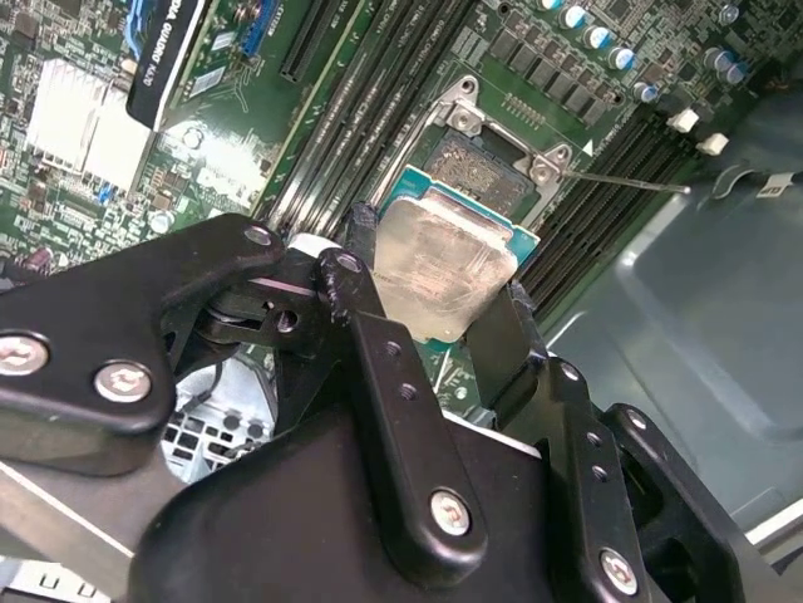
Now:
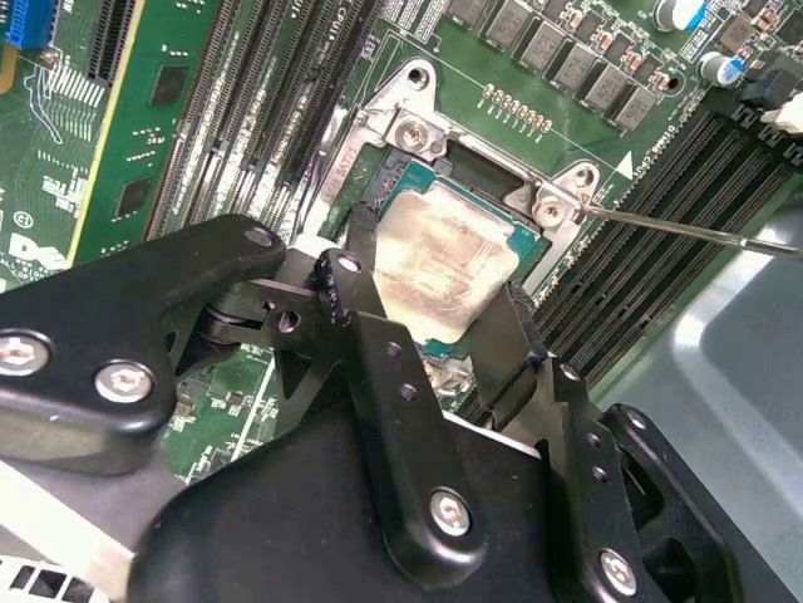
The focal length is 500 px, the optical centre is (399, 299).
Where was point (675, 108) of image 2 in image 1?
[619, 114]
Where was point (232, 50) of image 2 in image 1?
[361, 63]
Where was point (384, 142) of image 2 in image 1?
[444, 123]
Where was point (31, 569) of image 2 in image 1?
hidden
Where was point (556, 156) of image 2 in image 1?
[546, 139]
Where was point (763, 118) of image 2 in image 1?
[667, 122]
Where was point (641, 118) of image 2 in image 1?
[598, 118]
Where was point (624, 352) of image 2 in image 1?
[584, 273]
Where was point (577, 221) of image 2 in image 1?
[558, 181]
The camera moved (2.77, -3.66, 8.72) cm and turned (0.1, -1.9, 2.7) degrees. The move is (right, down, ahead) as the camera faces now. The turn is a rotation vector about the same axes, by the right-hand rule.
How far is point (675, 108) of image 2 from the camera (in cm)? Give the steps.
Match in image 1: (619, 114)
Lens distortion: small
Without the rotation = (619, 114) rotated by (-0.1, 1.9, -2.7) degrees = (630, 102)
Shift in x = 630 - 675 = -45 px
Pixels from centre = 630 - 399 = 231 px
Depth = (focal length * move right - pixels from centre * move ahead) / shift = (500 * 2.77 - 231 * 8.72) / (-45) = (1385 - 2014.32) / (-45) = -629.32 / (-45) = 14.0 cm
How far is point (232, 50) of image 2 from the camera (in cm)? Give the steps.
Match in image 1: (361, 63)
Lens distortion: small
Without the rotation = (361, 63) rotated by (-0.1, 1.9, -2.7) degrees = (367, 66)
Shift in x = 367 - 232 = 135 px
Pixels from centre = 367 - 399 = -32 px
Depth = (focal length * move right - pixels from centre * move ahead) / shift = (500 * 2.77 - (-32) * 8.72) / 135 = (1385 - (-279.04)) / 135 = 1664.04 / 135 = 12.3 cm
